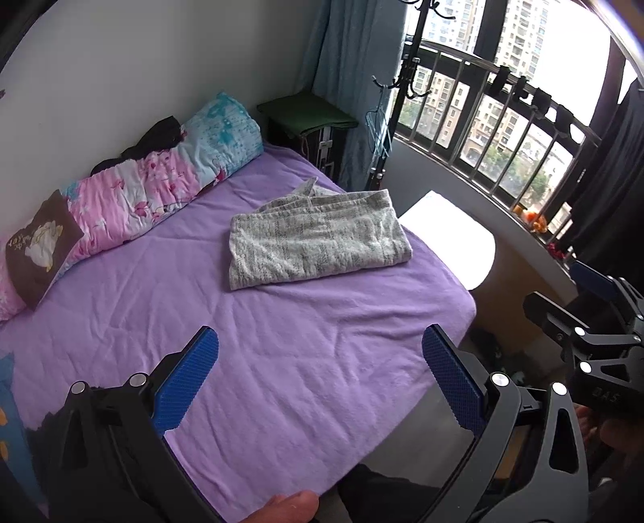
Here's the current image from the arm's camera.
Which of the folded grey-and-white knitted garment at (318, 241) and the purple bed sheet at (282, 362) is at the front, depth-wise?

the purple bed sheet

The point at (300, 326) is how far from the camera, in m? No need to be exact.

0.65 m

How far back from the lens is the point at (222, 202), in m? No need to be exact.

0.92 m

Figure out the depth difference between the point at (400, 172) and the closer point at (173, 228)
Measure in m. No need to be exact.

0.46 m

